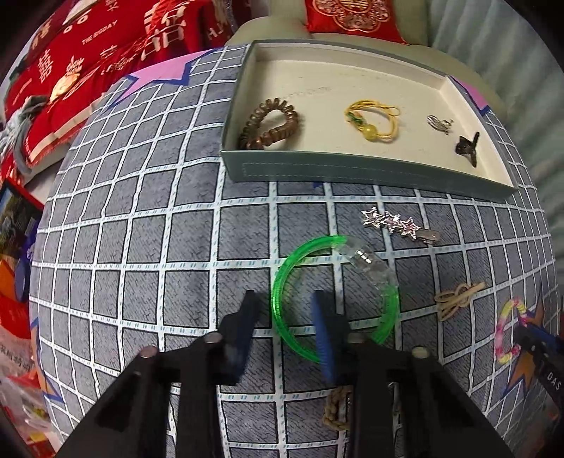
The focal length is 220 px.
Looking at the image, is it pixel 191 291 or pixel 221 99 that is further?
pixel 221 99

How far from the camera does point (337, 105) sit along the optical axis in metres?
0.175

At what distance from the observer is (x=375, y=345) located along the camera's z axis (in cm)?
7.4

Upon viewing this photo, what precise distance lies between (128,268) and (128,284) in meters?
0.012

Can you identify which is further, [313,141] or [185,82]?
[185,82]

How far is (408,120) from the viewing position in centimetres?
17.4

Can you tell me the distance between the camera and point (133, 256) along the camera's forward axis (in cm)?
13.3

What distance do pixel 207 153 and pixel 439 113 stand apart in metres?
0.277

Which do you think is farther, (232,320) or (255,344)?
(255,344)

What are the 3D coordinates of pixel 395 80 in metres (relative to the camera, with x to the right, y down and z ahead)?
(0.149, -0.215, 0.204)

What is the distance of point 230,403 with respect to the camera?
104 mm

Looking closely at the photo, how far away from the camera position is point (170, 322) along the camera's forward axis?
11.9 centimetres

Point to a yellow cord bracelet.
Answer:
[374, 120]

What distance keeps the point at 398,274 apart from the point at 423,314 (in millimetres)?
36

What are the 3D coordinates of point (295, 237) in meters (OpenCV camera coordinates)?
(0.007, -0.002, 0.137)

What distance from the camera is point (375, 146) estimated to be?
0.159 meters

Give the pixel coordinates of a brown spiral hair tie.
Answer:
(270, 123)

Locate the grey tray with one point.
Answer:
(370, 171)

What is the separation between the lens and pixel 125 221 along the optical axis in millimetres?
141

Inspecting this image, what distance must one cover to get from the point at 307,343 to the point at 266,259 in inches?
2.24
